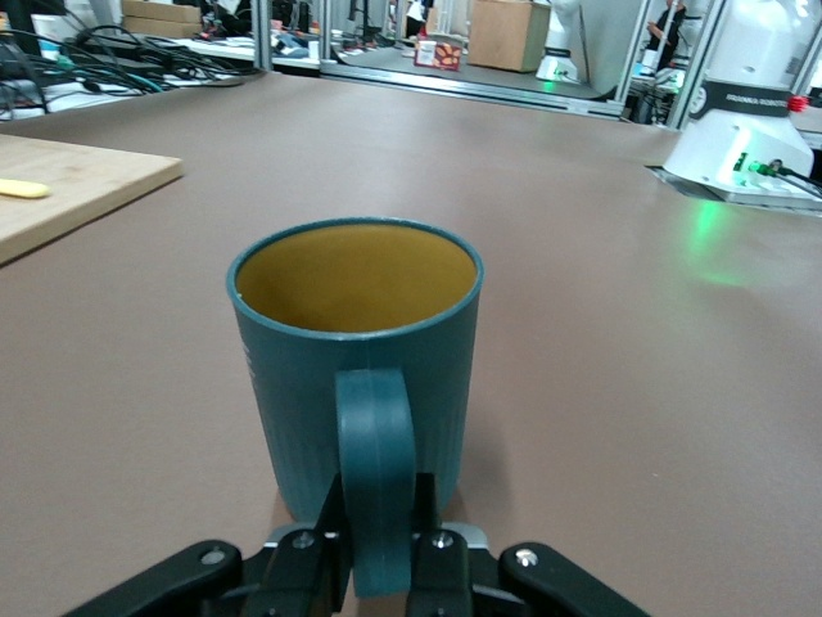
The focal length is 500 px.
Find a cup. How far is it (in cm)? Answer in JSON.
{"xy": [355, 309], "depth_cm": 20.5}
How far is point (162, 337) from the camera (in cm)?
28.7
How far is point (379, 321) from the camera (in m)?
0.209
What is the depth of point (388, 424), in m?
0.121
